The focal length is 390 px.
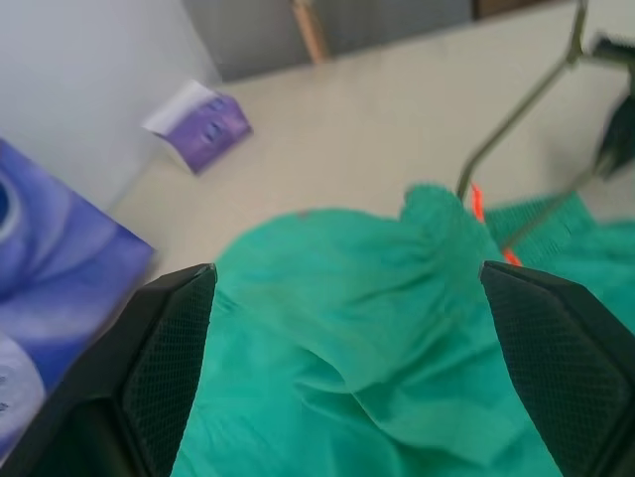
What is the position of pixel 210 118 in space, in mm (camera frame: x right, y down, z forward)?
(-163, -182, 598)

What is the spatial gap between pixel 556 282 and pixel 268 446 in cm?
21.5

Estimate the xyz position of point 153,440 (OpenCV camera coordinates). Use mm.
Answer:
(-27, 34, 65)

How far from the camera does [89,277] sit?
40.2cm

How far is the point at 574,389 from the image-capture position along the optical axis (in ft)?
0.22

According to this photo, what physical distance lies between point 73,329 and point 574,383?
1.399 ft

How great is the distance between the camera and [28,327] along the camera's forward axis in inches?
14.07

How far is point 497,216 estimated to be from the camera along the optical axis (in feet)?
1.00

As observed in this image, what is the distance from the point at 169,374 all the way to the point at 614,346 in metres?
0.07

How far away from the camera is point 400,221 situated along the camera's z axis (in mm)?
311

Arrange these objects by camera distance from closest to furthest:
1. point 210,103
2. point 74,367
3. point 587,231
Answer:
1. point 74,367
2. point 587,231
3. point 210,103

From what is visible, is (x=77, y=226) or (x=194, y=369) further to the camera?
(x=77, y=226)

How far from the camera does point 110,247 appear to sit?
1.388 ft

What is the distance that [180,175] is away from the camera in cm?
60.7

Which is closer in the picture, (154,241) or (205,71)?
(154,241)

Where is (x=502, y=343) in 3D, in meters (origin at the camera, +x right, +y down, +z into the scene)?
(0.044, 0.025, 0.093)

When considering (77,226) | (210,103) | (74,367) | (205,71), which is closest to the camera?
(74,367)

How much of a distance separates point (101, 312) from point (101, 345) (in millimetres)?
389

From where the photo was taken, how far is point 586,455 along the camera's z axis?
0.07 meters

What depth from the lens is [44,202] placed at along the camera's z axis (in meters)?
0.39

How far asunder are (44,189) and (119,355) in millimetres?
423

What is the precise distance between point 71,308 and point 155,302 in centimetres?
38.1

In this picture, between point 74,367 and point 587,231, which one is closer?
point 74,367
